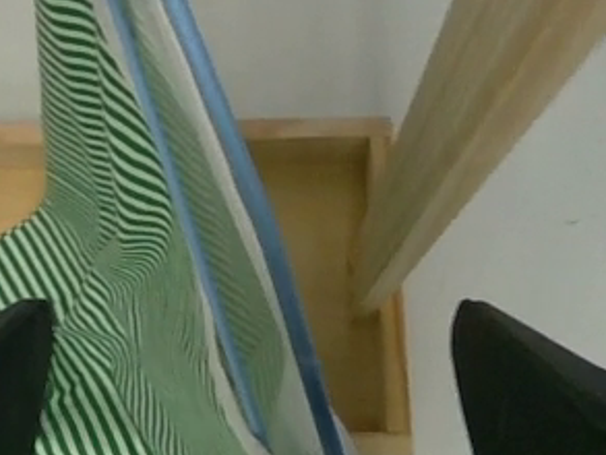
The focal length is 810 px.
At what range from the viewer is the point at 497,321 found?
127mm

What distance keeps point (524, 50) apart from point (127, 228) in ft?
0.82

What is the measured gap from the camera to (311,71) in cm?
65.5

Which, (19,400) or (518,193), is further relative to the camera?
(518,193)

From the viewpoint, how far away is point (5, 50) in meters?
0.65

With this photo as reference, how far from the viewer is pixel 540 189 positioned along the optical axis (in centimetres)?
63.1

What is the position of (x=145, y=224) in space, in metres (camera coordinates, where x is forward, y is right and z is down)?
(0.371, -0.073, -0.002)

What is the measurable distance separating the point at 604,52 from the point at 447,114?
478mm

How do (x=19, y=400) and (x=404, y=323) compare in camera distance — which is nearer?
(x=19, y=400)

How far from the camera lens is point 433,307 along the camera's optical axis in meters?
0.60

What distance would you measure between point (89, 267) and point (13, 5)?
0.27 metres

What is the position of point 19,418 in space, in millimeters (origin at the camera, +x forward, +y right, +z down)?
(124, -44, 30)

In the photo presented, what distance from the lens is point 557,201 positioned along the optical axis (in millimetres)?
628

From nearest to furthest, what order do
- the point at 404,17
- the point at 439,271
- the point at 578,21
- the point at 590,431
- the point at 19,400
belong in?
the point at 590,431, the point at 19,400, the point at 578,21, the point at 439,271, the point at 404,17

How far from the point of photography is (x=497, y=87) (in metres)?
0.21

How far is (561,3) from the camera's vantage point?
165 mm

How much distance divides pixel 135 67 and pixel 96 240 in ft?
0.84

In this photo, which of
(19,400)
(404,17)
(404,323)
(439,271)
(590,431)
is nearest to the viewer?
(590,431)

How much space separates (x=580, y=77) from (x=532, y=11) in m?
0.52

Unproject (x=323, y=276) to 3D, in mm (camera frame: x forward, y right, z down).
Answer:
(597, 14, 35)

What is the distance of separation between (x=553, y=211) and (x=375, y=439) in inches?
9.07

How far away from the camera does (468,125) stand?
0.24 m

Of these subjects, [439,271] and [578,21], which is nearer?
[578,21]
